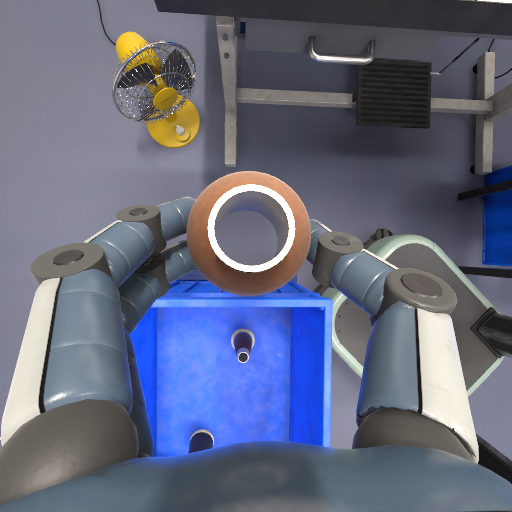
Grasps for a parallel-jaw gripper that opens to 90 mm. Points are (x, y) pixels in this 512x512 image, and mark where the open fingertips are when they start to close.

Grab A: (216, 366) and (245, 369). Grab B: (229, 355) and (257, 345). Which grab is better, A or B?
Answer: B

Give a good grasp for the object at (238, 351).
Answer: [[228, 348], [258, 347]]

